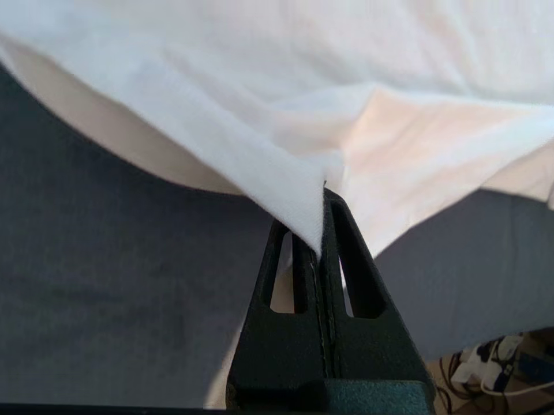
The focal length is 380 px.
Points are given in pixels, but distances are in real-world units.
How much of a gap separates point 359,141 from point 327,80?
4.2cm

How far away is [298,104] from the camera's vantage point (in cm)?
20.5

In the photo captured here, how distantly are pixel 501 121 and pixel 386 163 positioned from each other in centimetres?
11.5

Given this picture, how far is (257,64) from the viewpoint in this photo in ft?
0.67

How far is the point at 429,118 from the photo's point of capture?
24.6 cm

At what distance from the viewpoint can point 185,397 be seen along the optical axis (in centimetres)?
22.0

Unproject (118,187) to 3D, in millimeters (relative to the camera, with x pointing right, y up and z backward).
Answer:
(-76, 10, -179)

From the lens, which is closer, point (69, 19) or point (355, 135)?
point (69, 19)

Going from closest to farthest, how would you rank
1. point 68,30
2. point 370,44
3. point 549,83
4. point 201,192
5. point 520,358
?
point 68,30 < point 201,192 < point 370,44 < point 549,83 < point 520,358

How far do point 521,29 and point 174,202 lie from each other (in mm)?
334

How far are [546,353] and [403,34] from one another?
1.41 meters

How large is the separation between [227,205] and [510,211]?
27.0cm

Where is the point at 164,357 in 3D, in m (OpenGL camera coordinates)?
(-0.062, -0.083, -0.205)

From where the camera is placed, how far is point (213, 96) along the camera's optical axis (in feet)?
0.59

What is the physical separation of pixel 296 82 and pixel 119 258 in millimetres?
134

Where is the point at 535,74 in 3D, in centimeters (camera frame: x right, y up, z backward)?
(23.5, 12.2, -34.1)

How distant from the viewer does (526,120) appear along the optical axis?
0.29 meters

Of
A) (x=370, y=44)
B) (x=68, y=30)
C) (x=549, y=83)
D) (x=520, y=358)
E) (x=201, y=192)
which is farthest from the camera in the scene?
(x=520, y=358)

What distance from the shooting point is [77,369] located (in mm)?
184

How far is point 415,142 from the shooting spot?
24.7cm

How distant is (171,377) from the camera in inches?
8.31

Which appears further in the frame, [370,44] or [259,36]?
[370,44]

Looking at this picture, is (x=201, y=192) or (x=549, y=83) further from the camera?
(x=549, y=83)
